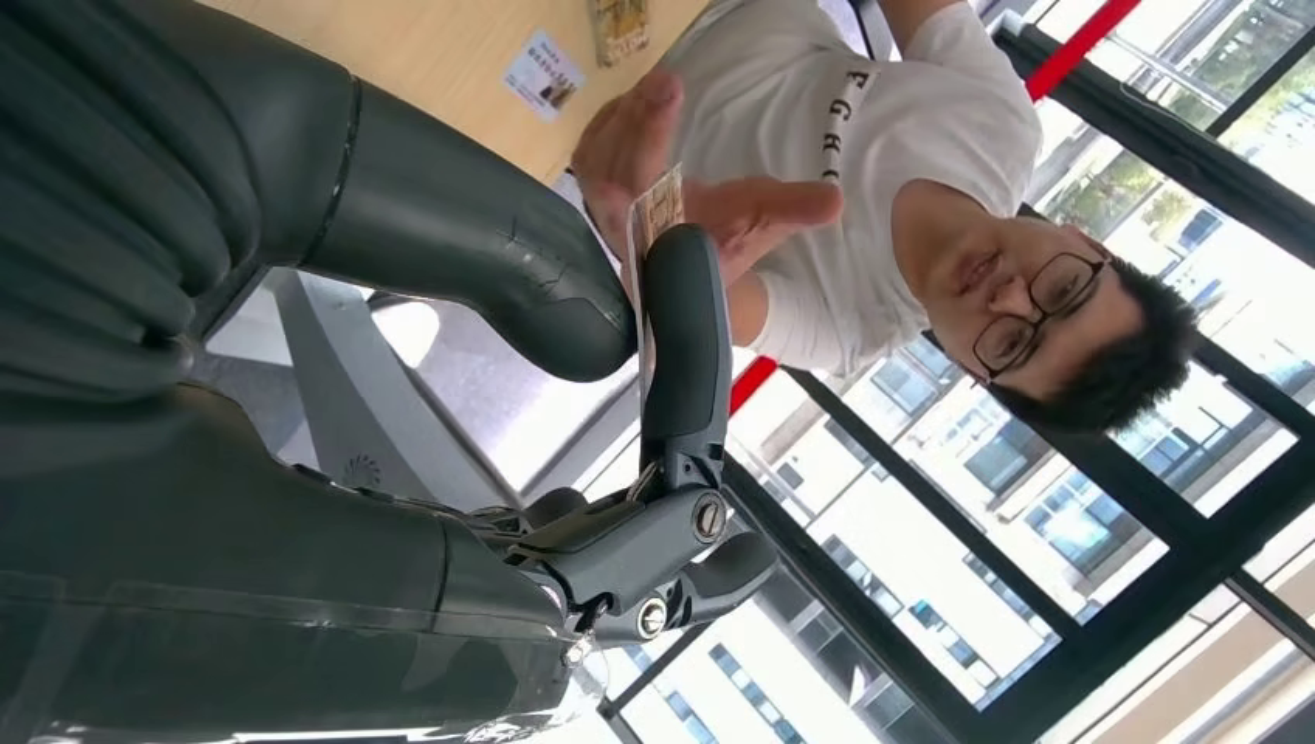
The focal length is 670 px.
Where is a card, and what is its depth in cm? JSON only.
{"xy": [545, 78], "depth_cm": 58.6}
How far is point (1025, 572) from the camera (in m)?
3.073
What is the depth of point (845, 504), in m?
3.510
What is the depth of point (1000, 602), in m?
3.124
